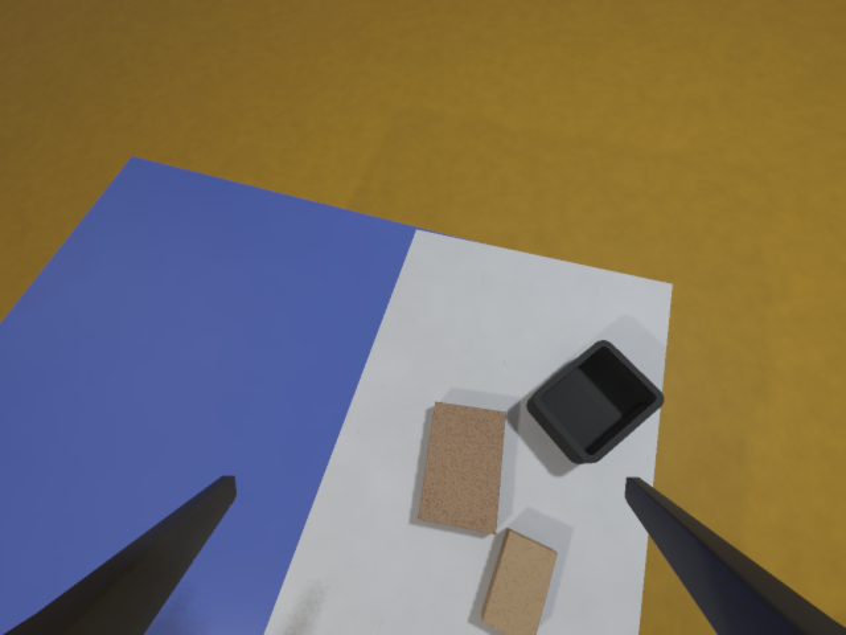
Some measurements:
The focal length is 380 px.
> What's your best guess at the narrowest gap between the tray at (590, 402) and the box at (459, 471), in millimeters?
24
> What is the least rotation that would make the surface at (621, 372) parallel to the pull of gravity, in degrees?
1
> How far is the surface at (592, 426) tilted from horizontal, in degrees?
0
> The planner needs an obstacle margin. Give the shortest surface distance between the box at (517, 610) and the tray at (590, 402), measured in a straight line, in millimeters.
78
